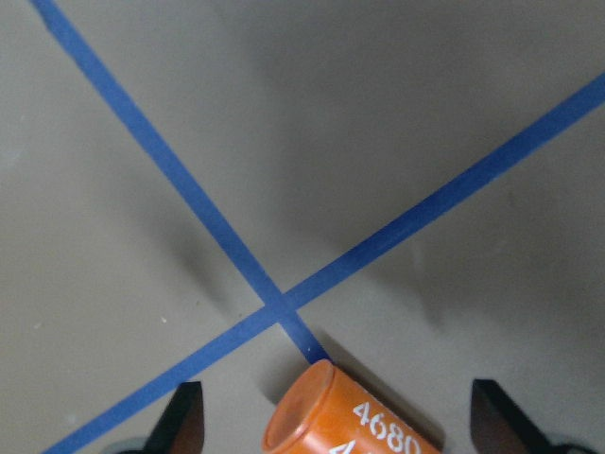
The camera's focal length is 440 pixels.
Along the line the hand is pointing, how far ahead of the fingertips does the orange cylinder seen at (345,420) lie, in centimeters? 0.7 cm.
